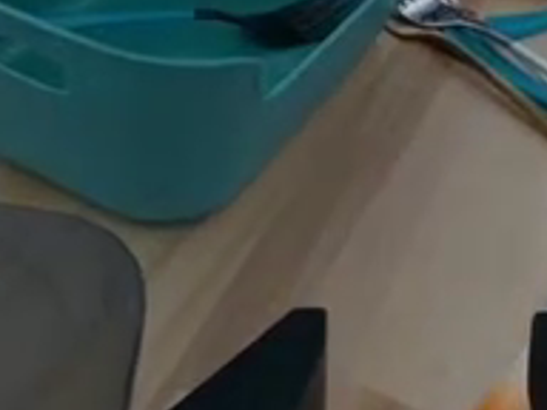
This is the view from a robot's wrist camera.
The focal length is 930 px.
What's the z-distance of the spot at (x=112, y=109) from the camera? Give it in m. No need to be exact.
0.28 m
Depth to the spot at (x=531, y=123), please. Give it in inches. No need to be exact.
15 in
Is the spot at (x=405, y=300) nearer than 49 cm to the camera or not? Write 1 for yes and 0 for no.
1
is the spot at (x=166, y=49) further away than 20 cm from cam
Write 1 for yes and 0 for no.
1
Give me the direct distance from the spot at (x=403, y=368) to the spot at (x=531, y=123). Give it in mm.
147 mm
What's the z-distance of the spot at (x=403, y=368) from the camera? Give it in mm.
287 mm
